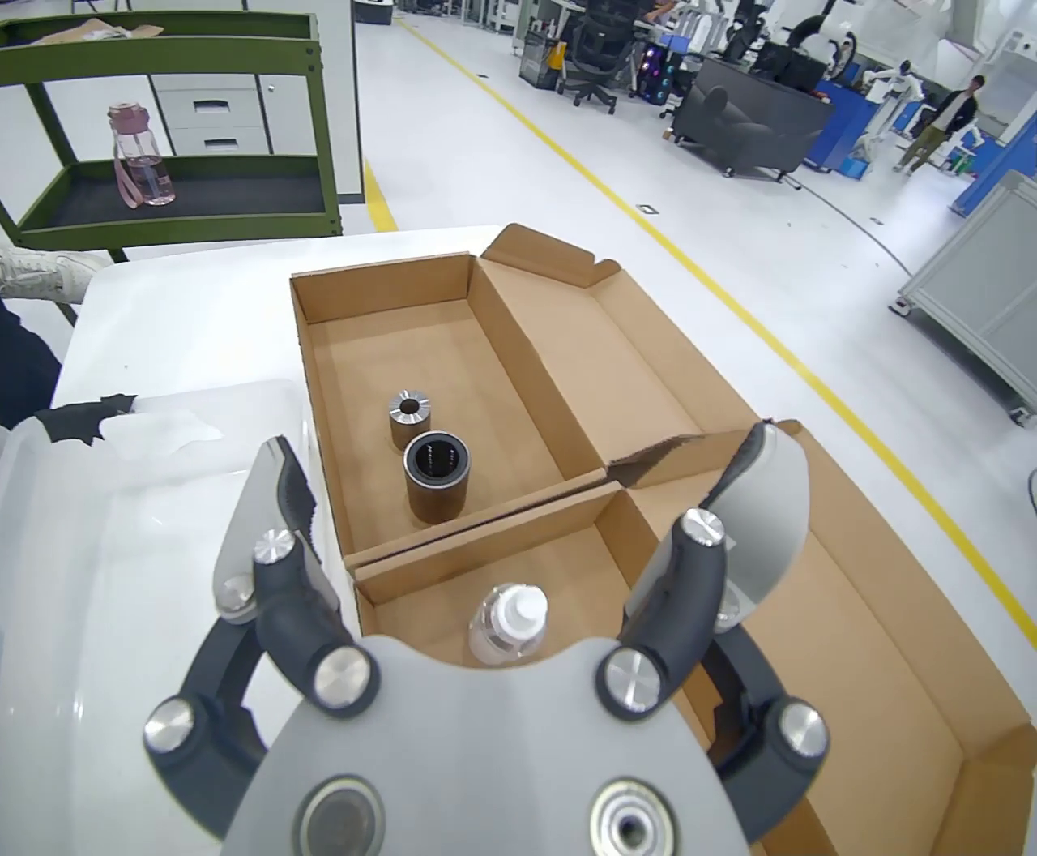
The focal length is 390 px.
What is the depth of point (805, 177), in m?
2.924
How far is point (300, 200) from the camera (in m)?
0.935
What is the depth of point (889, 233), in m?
2.512
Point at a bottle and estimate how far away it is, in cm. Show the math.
Location: (146, 186)
Opposite edges: (118, 104), (151, 204)
Apparent size = √((151 − 118)² + (204 − 104)²) = 105 px
True size ≈ 20.5 cm
Depth = focal length × true size ÷ apparent size = 390 × 20.5 ÷ 105 = 76.1 cm
